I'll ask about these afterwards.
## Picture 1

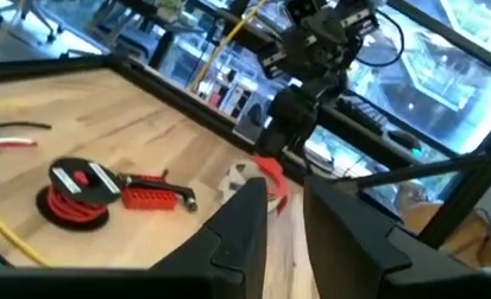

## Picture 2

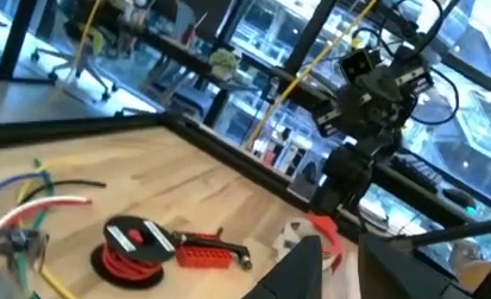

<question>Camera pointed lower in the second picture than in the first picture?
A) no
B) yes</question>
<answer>A)</answer>
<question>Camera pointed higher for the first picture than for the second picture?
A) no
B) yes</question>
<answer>A)</answer>
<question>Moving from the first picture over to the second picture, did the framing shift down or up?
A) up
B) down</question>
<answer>A)</answer>
